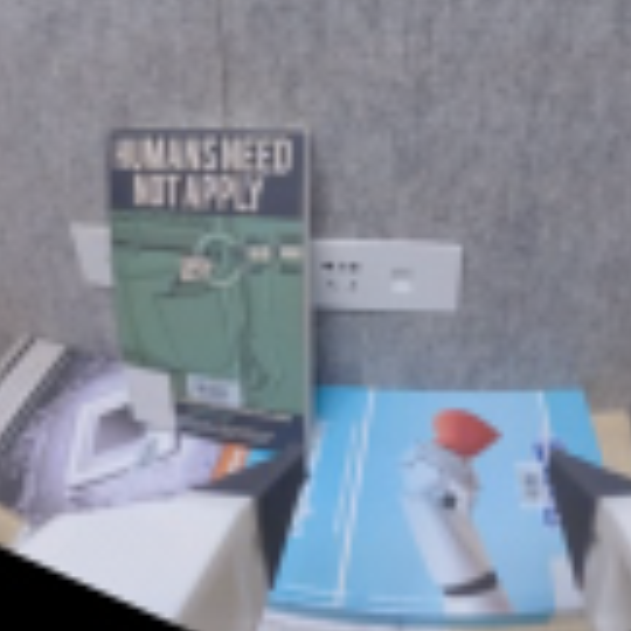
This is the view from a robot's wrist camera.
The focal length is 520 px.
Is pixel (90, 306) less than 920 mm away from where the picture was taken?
yes
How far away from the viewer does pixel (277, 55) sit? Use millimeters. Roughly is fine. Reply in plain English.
The depth of pixel (277, 55) is 268 mm.
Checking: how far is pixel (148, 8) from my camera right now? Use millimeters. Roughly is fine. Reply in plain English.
Pixel (148, 8) has a depth from the camera of 267 mm.
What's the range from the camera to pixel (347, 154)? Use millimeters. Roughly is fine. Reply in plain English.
Pixel (347, 154) has a depth from the camera of 292 mm.
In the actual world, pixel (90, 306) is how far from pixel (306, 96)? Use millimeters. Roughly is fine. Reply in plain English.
The segment joining pixel (90, 306) and pixel (306, 96) has a length of 266 mm.
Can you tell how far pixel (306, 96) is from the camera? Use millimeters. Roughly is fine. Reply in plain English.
From where the picture was taken, pixel (306, 96) is about 278 mm away.
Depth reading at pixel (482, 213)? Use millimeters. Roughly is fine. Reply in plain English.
The scene depth at pixel (482, 213) is 294 mm.
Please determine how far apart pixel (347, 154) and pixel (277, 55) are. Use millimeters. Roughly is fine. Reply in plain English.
Going straight from pixel (347, 154) to pixel (277, 55) covers 73 mm.
